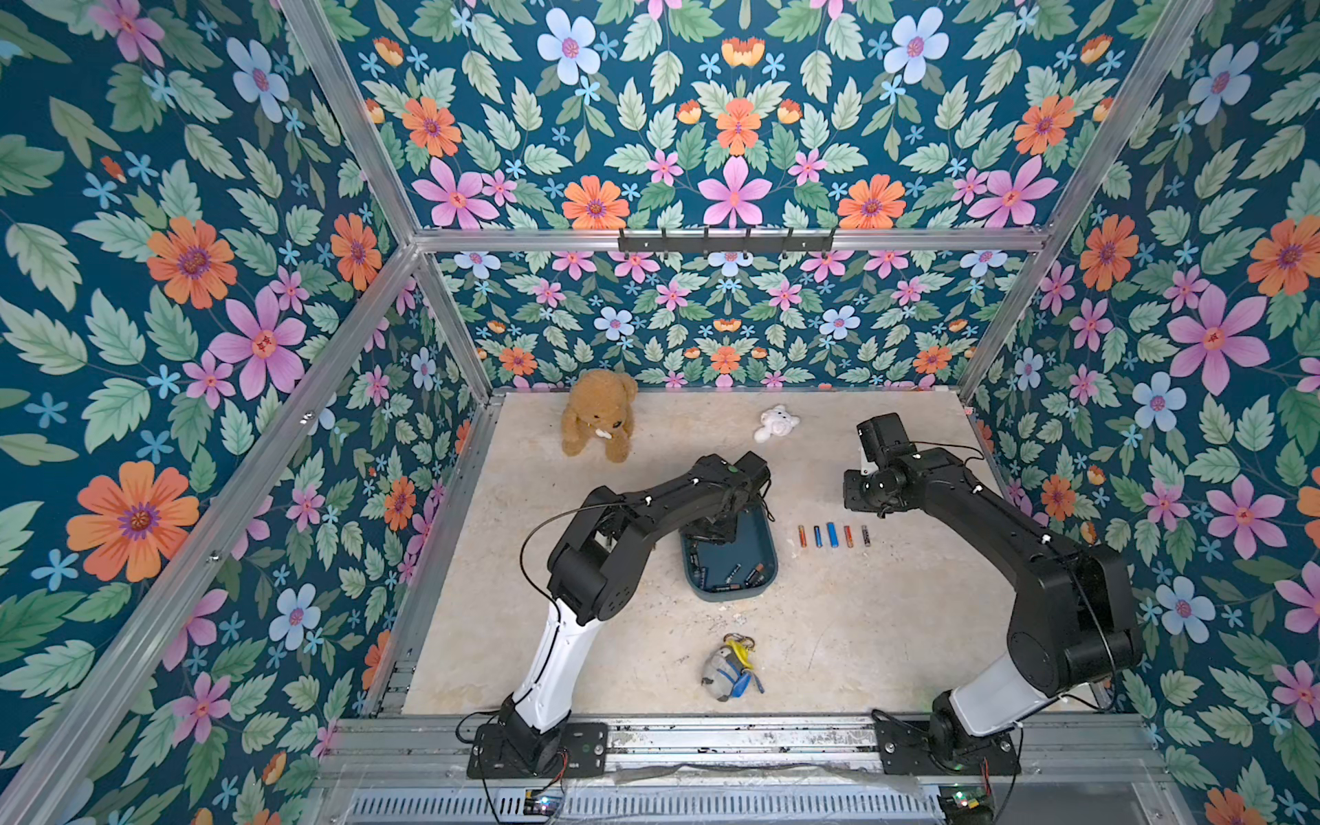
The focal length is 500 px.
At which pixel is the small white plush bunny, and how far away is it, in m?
(775, 421), 1.127 m
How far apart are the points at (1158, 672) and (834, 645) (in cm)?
47.0
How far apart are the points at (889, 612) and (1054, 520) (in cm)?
38.8
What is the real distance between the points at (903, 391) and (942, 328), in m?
0.18
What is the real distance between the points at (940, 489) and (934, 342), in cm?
68.0
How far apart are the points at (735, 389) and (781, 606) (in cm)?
56.0
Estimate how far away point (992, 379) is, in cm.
117.3
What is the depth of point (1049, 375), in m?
0.99
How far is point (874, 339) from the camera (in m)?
1.16
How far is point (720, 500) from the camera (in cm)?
70.3
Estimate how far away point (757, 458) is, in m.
0.83
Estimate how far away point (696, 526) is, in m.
0.88
